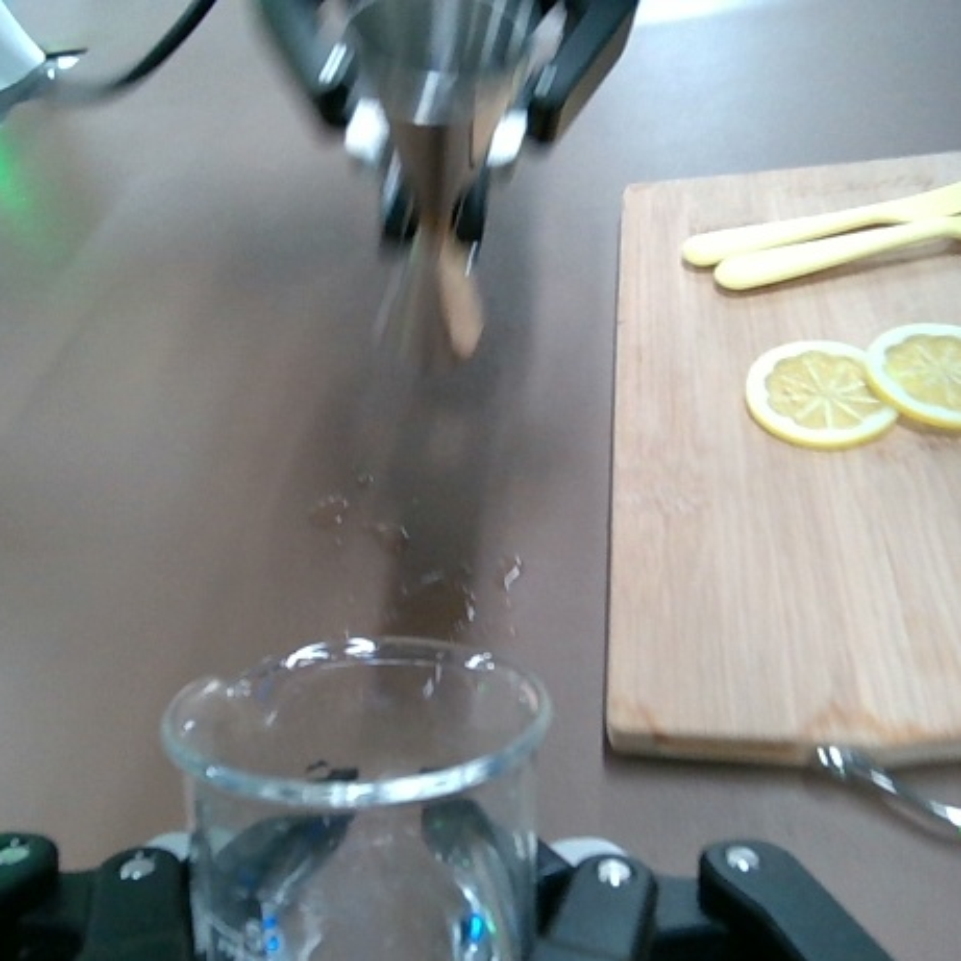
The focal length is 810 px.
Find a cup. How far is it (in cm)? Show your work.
Location: (415, 884)
Endpoints: (192, 819), (532, 819)
Apparent size = 532 − 192 = 340 px
Physical size ≈ 4.6 cm
Distance from the camera = focal length × physical size ÷ apparent size = 810 × 4.6 ÷ 340 = 11.0 cm
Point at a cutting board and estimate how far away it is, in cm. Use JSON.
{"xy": [897, 595], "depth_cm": 25.8}
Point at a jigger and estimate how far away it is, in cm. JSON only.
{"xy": [442, 61], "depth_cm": 18.9}
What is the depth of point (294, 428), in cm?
40.0
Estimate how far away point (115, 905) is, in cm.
9.2
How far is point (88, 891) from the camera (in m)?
0.10
